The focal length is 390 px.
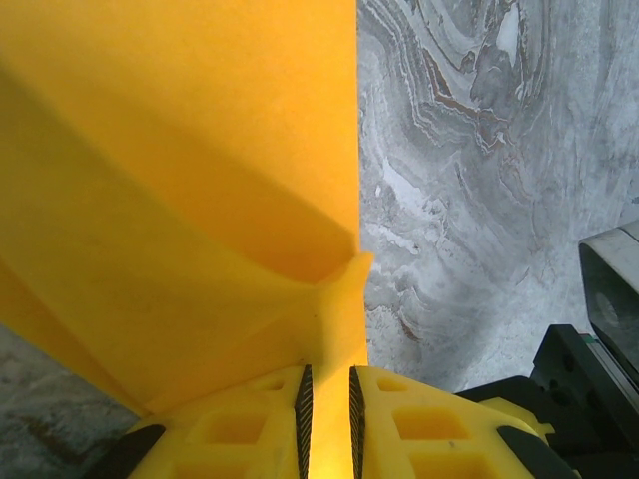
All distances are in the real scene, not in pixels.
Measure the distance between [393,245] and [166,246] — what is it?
0.071m

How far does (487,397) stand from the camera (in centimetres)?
13.7

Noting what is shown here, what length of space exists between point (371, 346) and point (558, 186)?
0.201 m

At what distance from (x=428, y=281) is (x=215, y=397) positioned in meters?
0.090

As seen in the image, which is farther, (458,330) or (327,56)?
(458,330)

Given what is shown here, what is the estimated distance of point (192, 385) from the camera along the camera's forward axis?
0.071 m

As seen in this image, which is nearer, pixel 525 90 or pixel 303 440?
pixel 303 440

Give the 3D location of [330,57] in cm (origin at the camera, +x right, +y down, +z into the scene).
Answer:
(0.1, -3.7, 7.9)

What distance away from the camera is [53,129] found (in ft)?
0.155

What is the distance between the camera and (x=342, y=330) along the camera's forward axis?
10.1 cm

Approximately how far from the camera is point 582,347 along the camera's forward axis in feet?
0.474

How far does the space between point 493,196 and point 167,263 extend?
0.146 metres

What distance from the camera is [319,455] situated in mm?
107

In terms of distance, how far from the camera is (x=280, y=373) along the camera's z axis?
83 mm

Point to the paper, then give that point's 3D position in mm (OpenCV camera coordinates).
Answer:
(201, 150), at (-20, -14, 62)

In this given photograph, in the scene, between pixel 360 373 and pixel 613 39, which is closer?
pixel 360 373

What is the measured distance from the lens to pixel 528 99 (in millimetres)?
172

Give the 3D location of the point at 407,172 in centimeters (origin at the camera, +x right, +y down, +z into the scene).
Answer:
(2.4, -1.9, 11.1)
